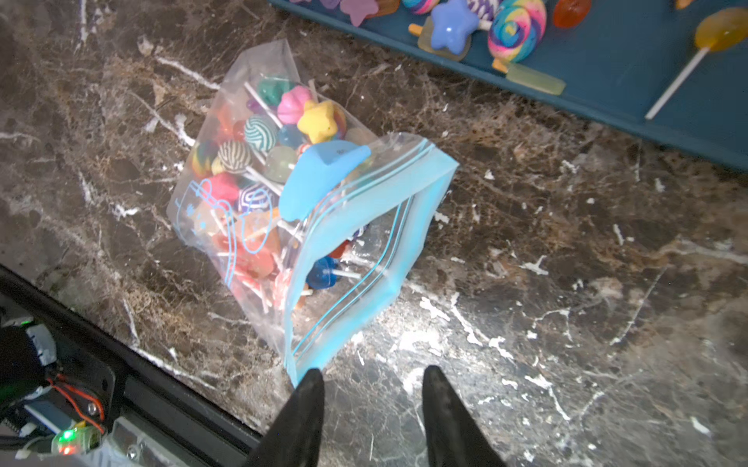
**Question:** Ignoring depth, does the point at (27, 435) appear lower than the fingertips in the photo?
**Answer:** yes

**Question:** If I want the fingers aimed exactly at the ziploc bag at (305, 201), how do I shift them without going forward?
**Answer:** left 30 millimeters / up 47 millimeters

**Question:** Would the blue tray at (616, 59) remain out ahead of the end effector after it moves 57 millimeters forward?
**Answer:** yes

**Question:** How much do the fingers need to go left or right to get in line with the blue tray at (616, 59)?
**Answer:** right 116 millimeters

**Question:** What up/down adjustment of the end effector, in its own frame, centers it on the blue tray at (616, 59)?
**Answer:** up 101 millimeters

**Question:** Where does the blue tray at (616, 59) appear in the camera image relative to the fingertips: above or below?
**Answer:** above

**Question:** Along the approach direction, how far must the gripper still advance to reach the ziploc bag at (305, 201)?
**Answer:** 46 millimeters

